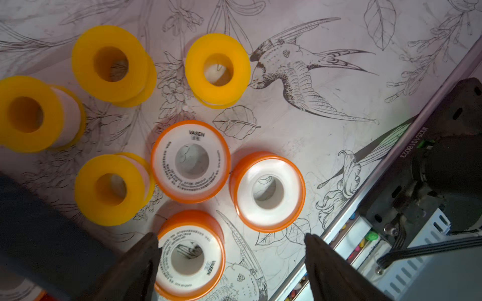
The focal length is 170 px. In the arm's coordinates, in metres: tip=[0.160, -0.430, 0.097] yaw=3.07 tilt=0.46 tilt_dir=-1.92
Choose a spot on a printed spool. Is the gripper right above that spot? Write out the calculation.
Printed spool: pixel (189, 155)
Spot straight below the gripper: (222, 196)
Offset right in the picture ~ -0.034 m
Offset up in the picture ~ 0.042 m
Picture right, in the arm's axes = (cos(yaw), sin(yaw)) = (cos(3.07), sin(3.07)) = (-0.997, 0.072)
Picture up, in the arm's axes = (-sin(yaw), cos(yaw)) = (-0.072, -0.997)
Move = offset right * picture right + offset up * picture up = -0.034 * (-0.997, 0.072) + 0.042 * (-0.072, -0.997) = (0.031, -0.044) m
Goal = tip + move = (0.160, -0.430) + (0.031, -0.044) = (0.191, -0.474) m
Distance to move = sqrt(0.031**2 + (-0.044)**2) = 0.054 m
Lined up (within 0.02 m)? 0.054 >= 0.02, so no
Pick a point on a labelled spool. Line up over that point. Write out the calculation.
Labelled spool: pixel (268, 207)
Spot straight below the gripper: (222, 196)
Offset right in the picture ~ 0.044 m
Offset up in the picture ~ -0.007 m
Picture right, in the arm's axes = (cos(yaw), sin(yaw)) = (cos(3.07), sin(3.07)) = (-0.997, 0.072)
Picture up, in the arm's axes = (-sin(yaw), cos(yaw)) = (-0.072, -0.997)
Move = offset right * picture right + offset up * picture up = 0.044 * (-0.997, 0.072) + (-0.007) * (-0.072, -0.997) = (-0.043, 0.010) m
Goal = tip + move = (0.160, -0.430) + (-0.043, 0.010) = (0.117, -0.420) m
Distance to move = sqrt((-0.043)**2 + 0.010**2) = 0.044 m
Lined up to begin with (within 0.02 m)? 0.044 >= 0.02, so no
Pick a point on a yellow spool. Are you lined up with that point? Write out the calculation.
Yellow spool: pixel (106, 45)
Spot straight below the gripper: (222, 196)
Offset right in the picture ~ -0.097 m
Offset up in the picture ~ 0.129 m
Picture right, in the arm's axes = (cos(yaw), sin(yaw)) = (cos(3.07), sin(3.07)) = (-0.997, 0.072)
Picture up, in the arm's axes = (-sin(yaw), cos(yaw)) = (-0.072, -0.997)
Move = offset right * picture right + offset up * picture up = -0.097 * (-0.997, 0.072) + 0.129 * (-0.072, -0.997) = (0.087, -0.136) m
Goal = tip + move = (0.160, -0.430) + (0.087, -0.136) = (0.247, -0.566) m
Distance to move = sqrt(0.087**2 + (-0.136)**2) = 0.161 m
Lined up (within 0.02 m)? 0.161 >= 0.02, so no
